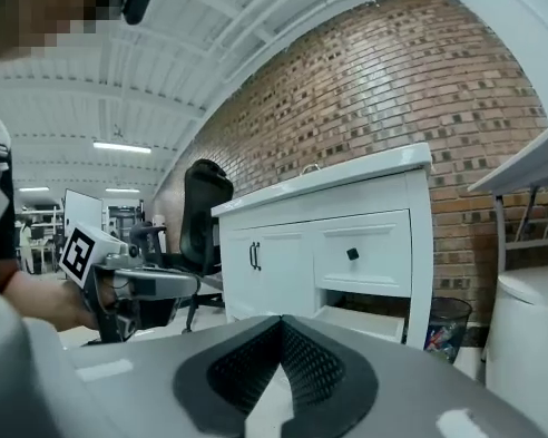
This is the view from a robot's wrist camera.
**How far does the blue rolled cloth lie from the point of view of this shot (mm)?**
No blue rolled cloth in view

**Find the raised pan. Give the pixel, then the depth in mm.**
Not in view

